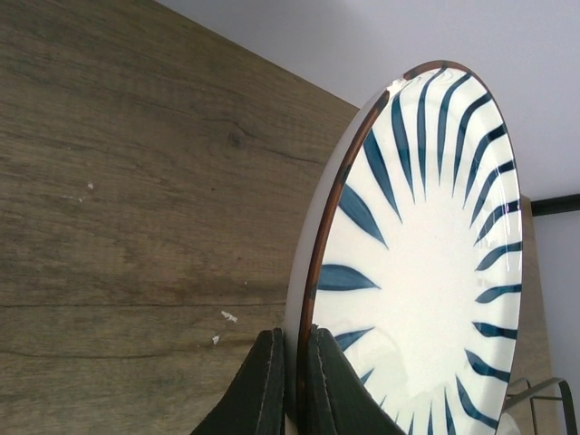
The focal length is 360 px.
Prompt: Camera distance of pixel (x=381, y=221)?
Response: 13.2 cm.

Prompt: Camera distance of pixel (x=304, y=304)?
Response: 8.4 cm.

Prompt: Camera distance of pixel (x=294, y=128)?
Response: 34.8 cm.

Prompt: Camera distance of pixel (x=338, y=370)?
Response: 6.8 cm.

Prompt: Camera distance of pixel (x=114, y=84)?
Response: 24.4 cm.

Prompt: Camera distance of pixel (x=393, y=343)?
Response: 14.2 cm.

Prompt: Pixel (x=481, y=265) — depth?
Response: 19.3 cm, roughly.

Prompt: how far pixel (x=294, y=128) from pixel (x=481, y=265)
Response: Roughly 21.8 cm in a straight line.

